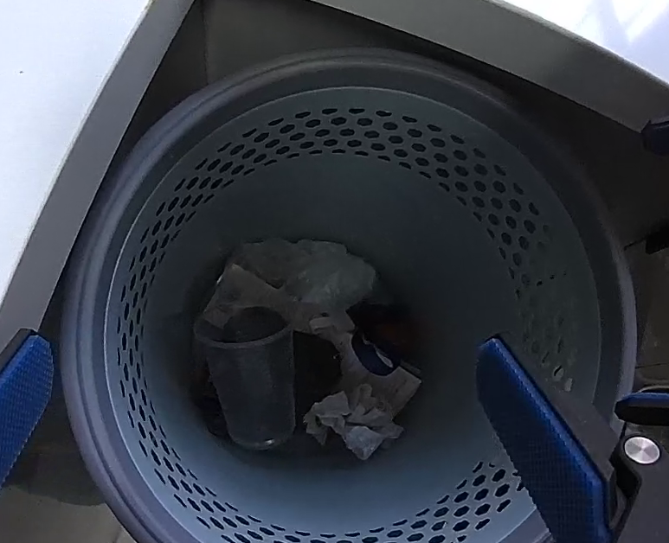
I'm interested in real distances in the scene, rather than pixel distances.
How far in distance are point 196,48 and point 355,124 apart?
10.2cm

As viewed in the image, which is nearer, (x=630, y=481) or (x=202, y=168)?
(x=630, y=481)

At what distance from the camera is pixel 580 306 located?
10.63 inches

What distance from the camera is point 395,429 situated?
40.7 cm

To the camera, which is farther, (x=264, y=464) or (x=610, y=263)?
(x=264, y=464)

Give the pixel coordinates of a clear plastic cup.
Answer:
(253, 382)

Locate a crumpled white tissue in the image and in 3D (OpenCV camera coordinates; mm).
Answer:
[356,412], at (18, 109, 401)

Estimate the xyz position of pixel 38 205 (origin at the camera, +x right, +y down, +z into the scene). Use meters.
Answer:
(-0.082, -0.016, 0.131)

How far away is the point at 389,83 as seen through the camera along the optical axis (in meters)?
0.244

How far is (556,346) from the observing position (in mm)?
289

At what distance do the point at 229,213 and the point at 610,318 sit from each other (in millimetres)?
241

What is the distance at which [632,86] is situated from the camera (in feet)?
0.644

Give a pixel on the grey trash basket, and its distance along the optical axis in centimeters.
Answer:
(438, 162), 30.4 centimeters

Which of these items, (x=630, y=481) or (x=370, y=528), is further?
(x=370, y=528)

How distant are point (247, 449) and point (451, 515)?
0.569 ft

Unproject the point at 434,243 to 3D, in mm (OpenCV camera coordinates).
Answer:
(73, -19, 383)

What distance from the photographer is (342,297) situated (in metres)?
0.434

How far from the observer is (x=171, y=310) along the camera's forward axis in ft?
1.149

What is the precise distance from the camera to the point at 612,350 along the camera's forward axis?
0.246m

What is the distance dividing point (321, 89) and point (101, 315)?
0.143 meters

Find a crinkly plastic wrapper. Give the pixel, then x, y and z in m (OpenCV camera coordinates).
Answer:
(309, 270), at (-0.020, -0.001, 0.433)
